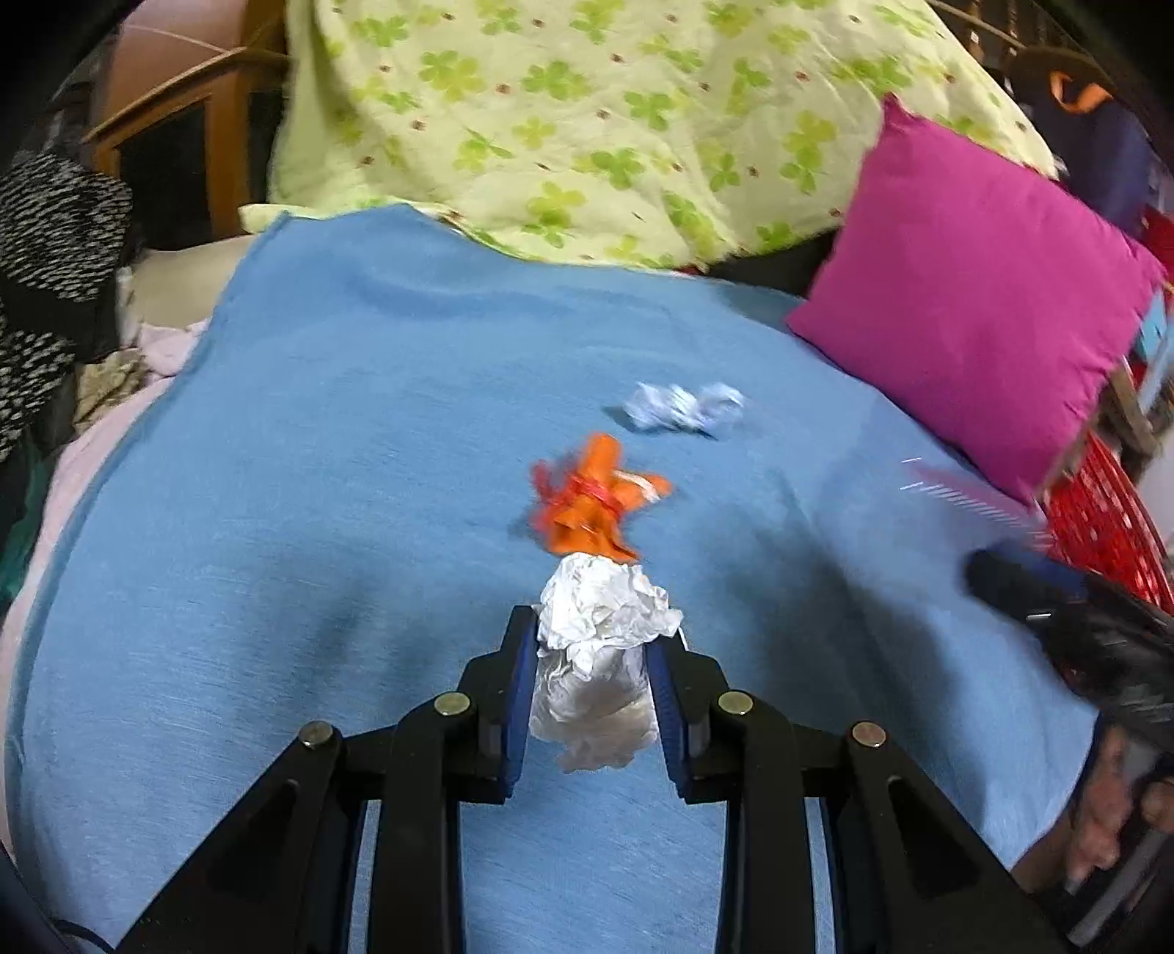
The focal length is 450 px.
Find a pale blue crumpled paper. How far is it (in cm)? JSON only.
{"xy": [687, 408], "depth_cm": 27.9}
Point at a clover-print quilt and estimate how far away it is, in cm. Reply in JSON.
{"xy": [588, 118], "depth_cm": 61.2}
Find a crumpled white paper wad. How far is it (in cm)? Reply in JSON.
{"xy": [599, 646], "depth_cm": 10.4}
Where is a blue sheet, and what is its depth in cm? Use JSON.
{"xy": [353, 456], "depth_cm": 25.1}
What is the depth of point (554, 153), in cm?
63.4
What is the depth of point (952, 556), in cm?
25.6
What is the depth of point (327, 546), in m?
0.20
